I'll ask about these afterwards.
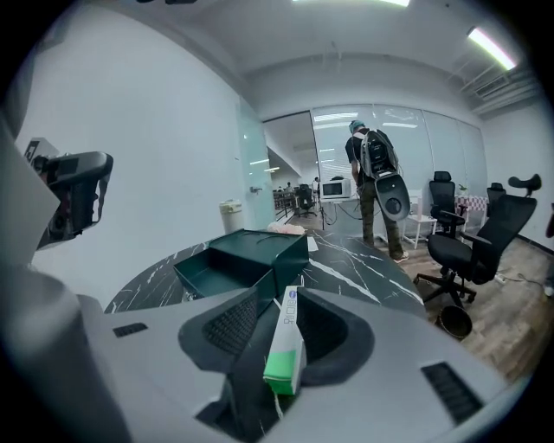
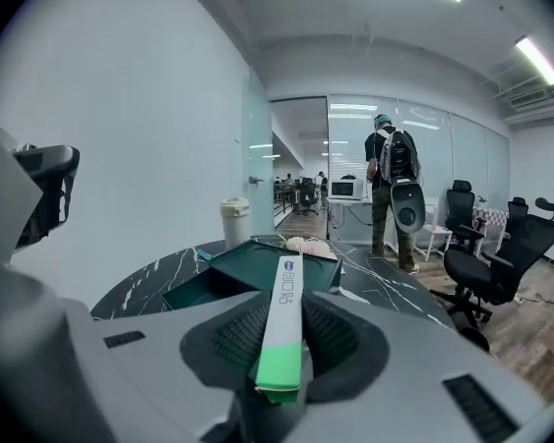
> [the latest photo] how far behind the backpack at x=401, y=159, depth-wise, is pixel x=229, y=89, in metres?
0.147
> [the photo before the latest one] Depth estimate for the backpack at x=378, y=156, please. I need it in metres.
0.963
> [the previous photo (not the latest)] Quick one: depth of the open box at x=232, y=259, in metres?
0.287
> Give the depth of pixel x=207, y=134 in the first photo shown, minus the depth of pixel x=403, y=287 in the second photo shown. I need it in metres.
0.733
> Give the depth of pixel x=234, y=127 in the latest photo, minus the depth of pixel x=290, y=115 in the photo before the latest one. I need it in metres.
-0.605
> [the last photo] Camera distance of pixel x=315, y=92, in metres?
1.743
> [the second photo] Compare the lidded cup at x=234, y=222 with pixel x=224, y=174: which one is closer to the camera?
lidded cup at x=234, y=222
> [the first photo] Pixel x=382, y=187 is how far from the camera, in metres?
1.040
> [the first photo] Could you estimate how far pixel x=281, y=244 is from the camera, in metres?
0.300
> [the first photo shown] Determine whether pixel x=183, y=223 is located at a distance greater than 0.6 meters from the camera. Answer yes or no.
yes
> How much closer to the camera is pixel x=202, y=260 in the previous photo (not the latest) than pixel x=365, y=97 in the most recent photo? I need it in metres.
1.250
